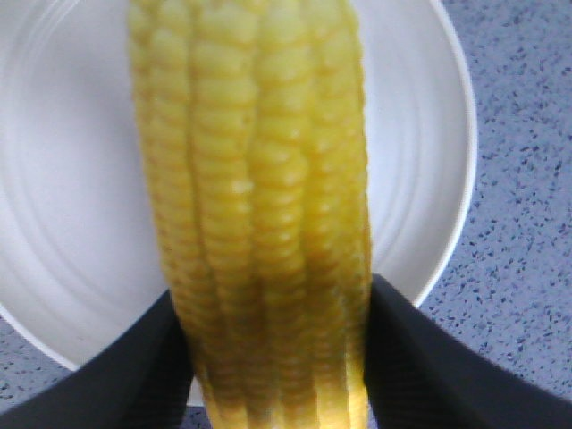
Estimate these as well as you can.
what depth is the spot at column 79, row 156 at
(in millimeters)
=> 180 mm
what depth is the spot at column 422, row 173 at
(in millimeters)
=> 174 mm
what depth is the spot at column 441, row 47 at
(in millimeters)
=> 156 mm
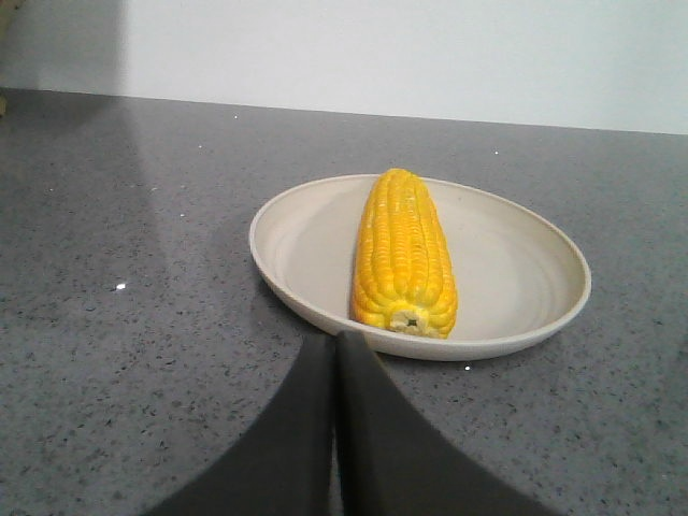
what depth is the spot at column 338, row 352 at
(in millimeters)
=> 114 mm
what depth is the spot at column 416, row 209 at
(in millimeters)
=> 296 mm
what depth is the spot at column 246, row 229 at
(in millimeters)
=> 370 mm
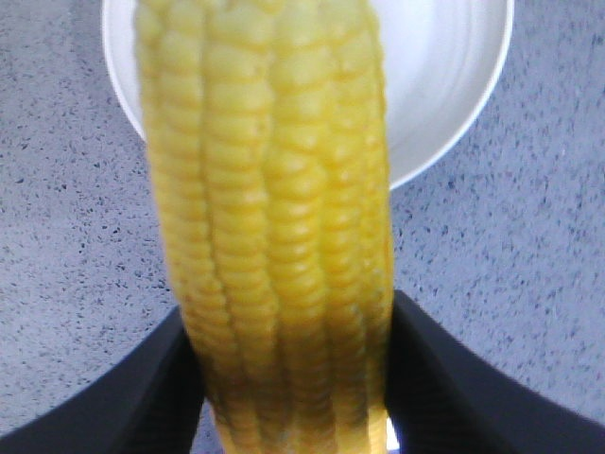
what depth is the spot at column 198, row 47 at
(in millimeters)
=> 69 mm
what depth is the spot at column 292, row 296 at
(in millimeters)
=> 84 mm
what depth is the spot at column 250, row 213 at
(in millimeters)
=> 77 mm
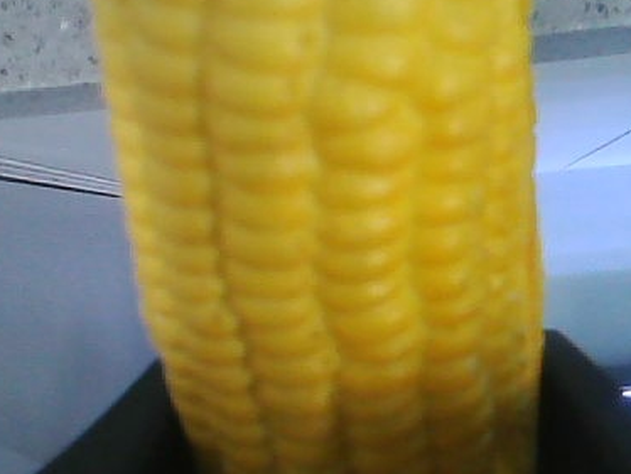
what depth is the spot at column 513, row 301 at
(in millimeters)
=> 90 mm
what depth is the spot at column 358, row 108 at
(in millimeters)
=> 74 mm
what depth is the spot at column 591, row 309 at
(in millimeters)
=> 1063 mm
